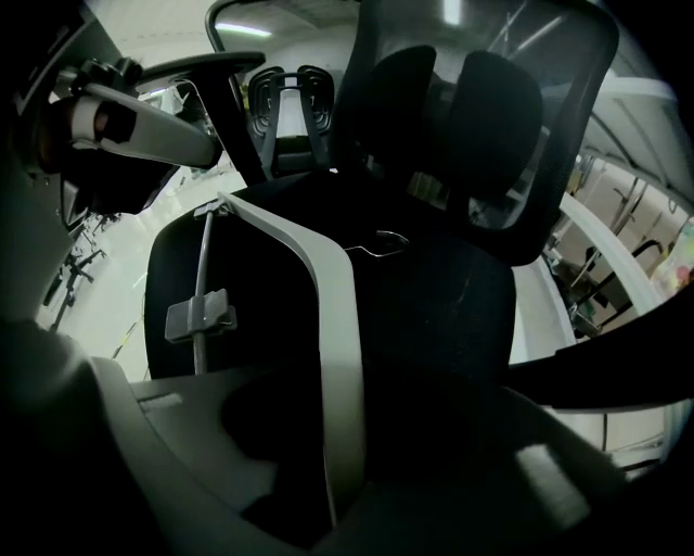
pixel (324, 165) or pixel (278, 150) farther away: Pixel (324, 165)
range to pixel (294, 127): 0.400 m
pixel (295, 150) → pixel (294, 127) length: 0.076 m
pixel (295, 150) distance from lens: 0.463 m
3D distance between pixel (324, 165) and pixel (278, 150): 0.167 m
pixel (285, 150) range from camera: 0.451 m
